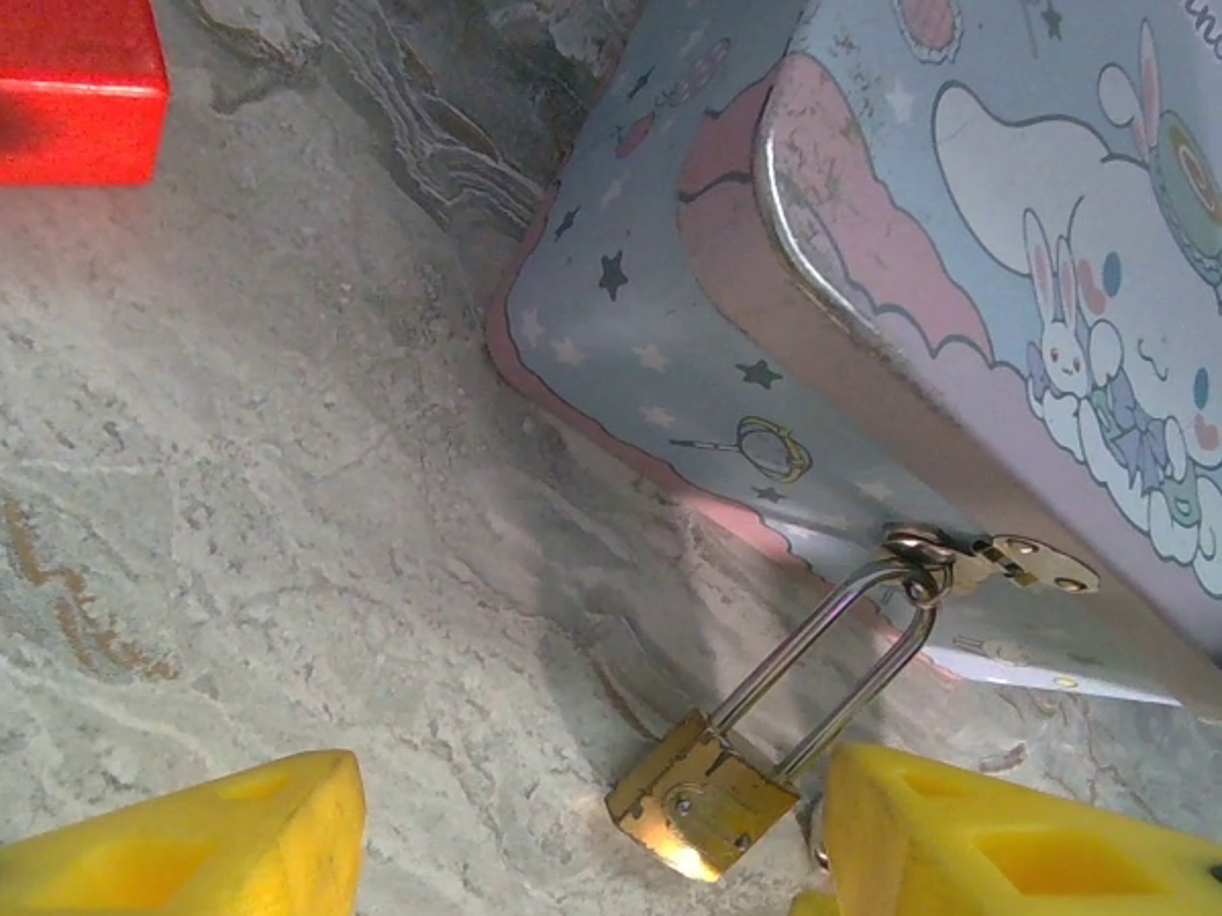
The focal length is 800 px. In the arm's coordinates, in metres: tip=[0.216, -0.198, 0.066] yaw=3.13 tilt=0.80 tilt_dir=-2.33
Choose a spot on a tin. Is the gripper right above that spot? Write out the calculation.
Tin: pixel (733, 307)
Going straight down, the gripper lands at: (411, 725)
Offset right in the image ≈ 0.014 m
Offset up in the image ≈ 0.058 m
Image right, in the arm's axes = (cos(yaw), sin(yaw)) = (cos(3.13), sin(3.13)) = (-1.000, 0.012)
Image up, in the arm's axes = (-sin(yaw), cos(yaw)) = (-0.012, -1.000)
Move = offset right × image right + offset up × image up = 0.014 × (-1.000, 0.012) + 0.058 × (-0.012, -1.000) = (-0.015, -0.058) m
Goal = tip + move = (0.216, -0.198) + (-0.015, -0.058) = (0.201, -0.256) m
Distance to move = √((-0.015)² + (-0.058)²) = 0.060 m
Lined up (within 0.02 m)? 0.060 ≥ 0.02, so no
